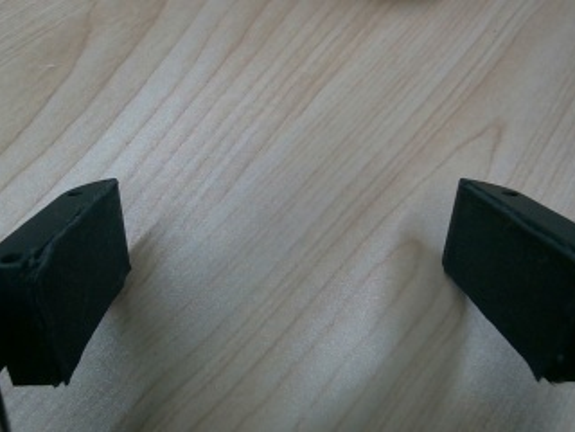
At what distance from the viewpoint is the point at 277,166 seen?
11.7cm

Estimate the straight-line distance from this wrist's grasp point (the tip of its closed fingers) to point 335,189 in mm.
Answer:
18

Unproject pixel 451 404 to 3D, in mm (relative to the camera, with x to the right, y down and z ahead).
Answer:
(39, 45, 95)

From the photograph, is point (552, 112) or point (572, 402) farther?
point (552, 112)

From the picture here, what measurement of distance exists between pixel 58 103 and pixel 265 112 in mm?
66

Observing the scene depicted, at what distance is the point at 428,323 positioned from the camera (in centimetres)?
10.2

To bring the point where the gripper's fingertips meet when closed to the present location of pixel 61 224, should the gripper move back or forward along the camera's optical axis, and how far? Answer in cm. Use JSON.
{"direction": "back", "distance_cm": 3.9}

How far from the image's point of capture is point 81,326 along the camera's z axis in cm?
7.1

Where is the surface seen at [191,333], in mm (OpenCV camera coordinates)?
(-24, 30, 96)

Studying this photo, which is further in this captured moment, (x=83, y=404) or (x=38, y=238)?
(x=83, y=404)

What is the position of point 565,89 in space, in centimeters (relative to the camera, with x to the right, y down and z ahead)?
(9.2, -4.2, 13.6)

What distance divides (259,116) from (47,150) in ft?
0.215

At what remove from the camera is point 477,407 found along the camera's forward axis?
3.74 inches

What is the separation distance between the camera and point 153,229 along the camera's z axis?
10.6 centimetres

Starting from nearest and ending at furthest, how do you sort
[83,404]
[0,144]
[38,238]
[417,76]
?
[38,238]
[83,404]
[0,144]
[417,76]

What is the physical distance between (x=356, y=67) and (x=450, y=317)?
0.084m

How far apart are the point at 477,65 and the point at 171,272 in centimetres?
12.2

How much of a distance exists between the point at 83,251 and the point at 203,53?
8.7 cm

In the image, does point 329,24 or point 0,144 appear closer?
point 0,144

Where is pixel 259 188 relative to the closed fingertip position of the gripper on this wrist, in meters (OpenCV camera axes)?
(-0.006, -0.004, 0.006)

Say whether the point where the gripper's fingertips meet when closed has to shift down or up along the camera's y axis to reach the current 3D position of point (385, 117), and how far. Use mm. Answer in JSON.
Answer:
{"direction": "up", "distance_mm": 27}

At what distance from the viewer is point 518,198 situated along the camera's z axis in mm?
82

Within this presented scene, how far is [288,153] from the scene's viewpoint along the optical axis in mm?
118

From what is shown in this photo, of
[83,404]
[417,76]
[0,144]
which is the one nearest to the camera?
[83,404]

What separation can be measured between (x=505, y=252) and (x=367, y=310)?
3.6cm

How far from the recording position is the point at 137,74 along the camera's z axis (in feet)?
0.413

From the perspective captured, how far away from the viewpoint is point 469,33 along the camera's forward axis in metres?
0.143
